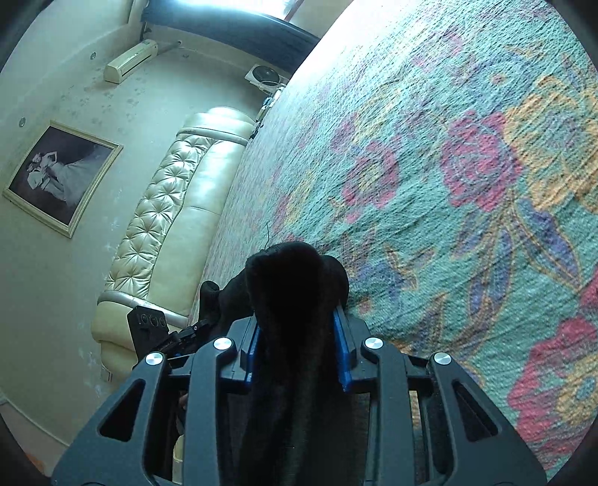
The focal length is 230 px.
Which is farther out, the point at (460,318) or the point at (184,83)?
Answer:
the point at (184,83)
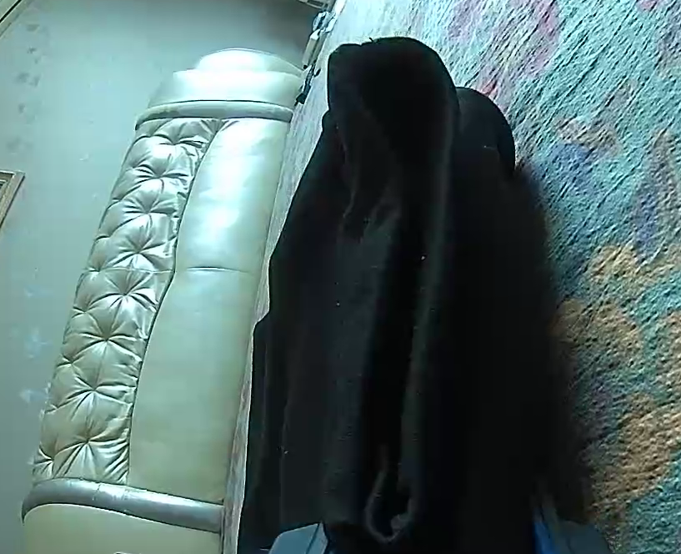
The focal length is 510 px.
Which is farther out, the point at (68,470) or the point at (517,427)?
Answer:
the point at (68,470)
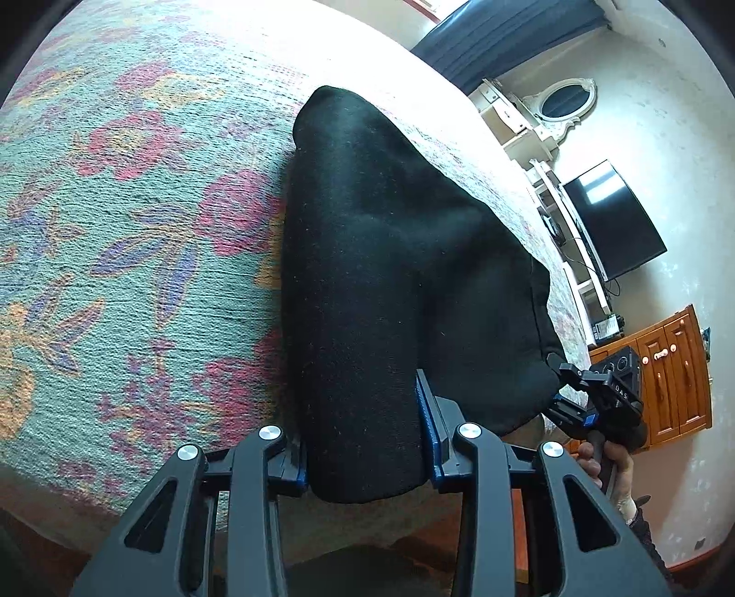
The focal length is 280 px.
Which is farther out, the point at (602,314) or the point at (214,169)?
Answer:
the point at (602,314)
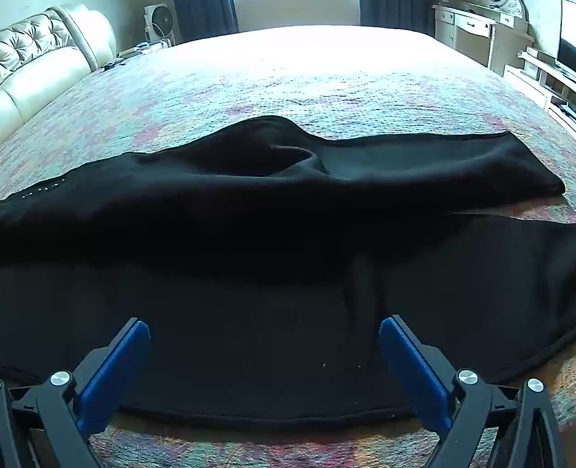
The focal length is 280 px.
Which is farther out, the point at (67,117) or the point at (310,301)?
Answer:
the point at (67,117)
